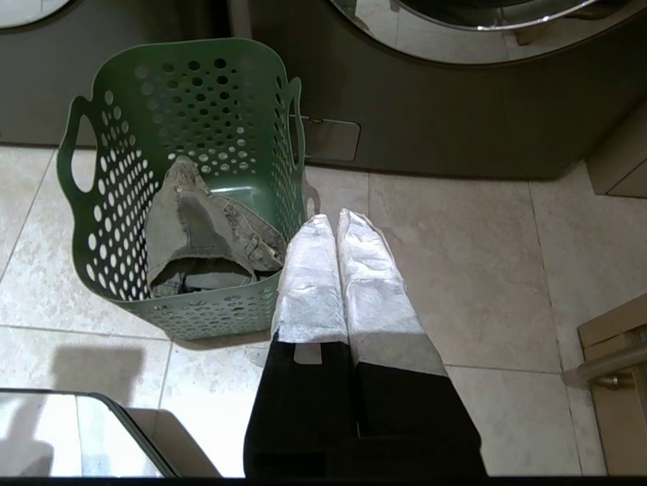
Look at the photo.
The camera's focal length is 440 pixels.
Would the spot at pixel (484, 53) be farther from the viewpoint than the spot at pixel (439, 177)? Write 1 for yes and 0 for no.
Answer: 0
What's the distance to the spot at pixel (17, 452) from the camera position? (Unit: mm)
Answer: 428 millimetres
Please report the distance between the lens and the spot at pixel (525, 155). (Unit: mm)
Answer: 842 millimetres
